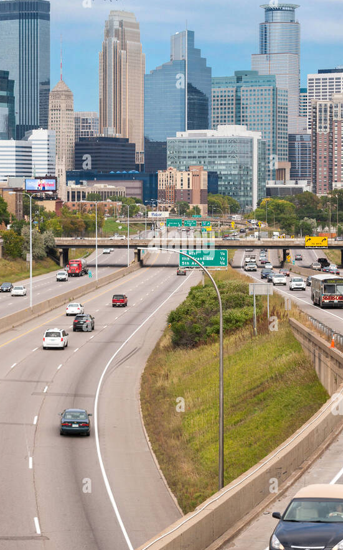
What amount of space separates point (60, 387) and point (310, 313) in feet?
69.2

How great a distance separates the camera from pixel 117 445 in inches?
1768

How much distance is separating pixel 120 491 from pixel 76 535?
6856mm

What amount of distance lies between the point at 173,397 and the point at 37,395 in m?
8.43

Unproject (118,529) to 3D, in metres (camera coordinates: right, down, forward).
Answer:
(-1.63, 7.85, 31.53)

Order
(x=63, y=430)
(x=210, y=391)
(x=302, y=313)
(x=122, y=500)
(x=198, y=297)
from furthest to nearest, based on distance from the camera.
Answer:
(x=198, y=297)
(x=302, y=313)
(x=210, y=391)
(x=63, y=430)
(x=122, y=500)

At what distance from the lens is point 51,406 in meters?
50.4

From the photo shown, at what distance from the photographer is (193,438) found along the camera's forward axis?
47.8 m

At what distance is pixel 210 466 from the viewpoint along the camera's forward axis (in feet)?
142

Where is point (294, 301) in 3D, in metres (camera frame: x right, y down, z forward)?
(9.63, 2.07, 79.86)

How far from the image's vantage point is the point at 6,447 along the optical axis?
137 feet

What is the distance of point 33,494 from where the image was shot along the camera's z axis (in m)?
34.9

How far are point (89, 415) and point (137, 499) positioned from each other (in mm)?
11893

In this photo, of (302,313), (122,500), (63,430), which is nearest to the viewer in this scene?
(122,500)

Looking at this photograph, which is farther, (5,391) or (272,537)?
(5,391)

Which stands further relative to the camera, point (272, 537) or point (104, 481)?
point (104, 481)

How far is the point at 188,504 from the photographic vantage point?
36.5m

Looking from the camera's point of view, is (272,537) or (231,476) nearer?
(272,537)

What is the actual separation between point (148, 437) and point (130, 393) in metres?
9.69

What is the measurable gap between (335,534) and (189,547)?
298 cm

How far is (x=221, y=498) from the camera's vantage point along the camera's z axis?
21815 millimetres

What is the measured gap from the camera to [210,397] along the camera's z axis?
54.8m

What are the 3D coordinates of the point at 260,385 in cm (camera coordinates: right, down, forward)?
(458, 568, 5257)
